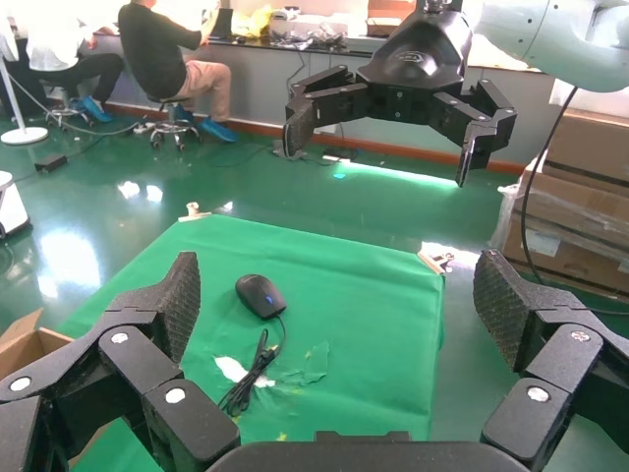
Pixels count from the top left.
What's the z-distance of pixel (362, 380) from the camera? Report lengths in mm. Approximately 618 mm
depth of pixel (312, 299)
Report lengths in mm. Approximately 759 mm
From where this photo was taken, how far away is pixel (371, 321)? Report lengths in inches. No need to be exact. Approximately 28 in
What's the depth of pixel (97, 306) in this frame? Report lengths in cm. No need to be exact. Approximately 71 cm
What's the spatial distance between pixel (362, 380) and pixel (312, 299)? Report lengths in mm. Approximately 186 mm
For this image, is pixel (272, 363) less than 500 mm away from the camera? No
